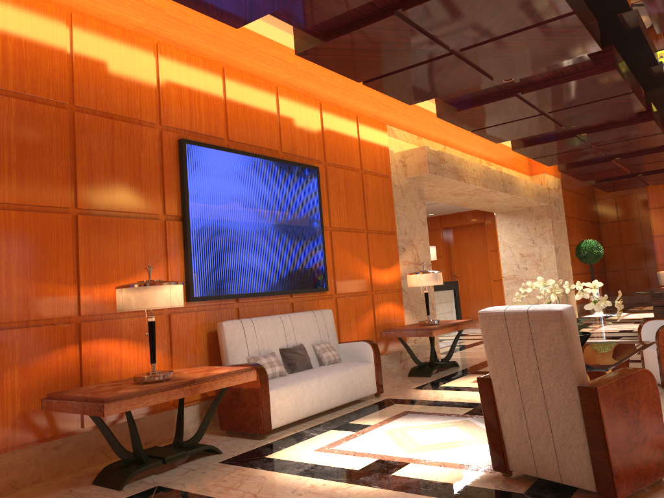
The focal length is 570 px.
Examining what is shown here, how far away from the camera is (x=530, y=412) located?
9.91 ft

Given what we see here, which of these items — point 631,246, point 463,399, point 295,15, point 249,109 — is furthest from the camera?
point 631,246

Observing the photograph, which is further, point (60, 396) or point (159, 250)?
point (159, 250)

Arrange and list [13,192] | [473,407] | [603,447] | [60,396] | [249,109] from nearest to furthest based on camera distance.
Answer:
[603,447] → [60,396] → [13,192] → [473,407] → [249,109]

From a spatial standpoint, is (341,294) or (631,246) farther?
(631,246)

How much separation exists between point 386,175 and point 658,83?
5264 mm

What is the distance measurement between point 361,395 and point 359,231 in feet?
7.77

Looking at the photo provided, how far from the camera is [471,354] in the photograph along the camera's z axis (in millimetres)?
8821

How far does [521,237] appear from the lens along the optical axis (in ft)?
45.2

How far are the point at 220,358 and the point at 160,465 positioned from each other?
128 centimetres

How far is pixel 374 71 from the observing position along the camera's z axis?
5767 mm

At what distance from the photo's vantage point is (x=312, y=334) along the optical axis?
5.84 m

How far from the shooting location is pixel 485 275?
16.0 meters

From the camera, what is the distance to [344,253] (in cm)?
702

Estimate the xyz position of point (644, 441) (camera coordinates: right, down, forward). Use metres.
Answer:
(1.56, 1.08, 2.86)

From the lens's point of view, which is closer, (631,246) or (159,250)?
(159,250)

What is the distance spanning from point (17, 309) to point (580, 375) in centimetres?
349

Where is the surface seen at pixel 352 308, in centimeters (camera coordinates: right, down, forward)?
(25, 100, 700)

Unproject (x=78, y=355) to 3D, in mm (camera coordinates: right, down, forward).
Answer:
(-1842, 943, 4180)

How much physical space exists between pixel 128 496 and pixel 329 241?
151 inches

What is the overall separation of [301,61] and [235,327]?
3.43 meters

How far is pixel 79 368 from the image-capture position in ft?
13.7

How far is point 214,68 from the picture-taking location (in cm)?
565
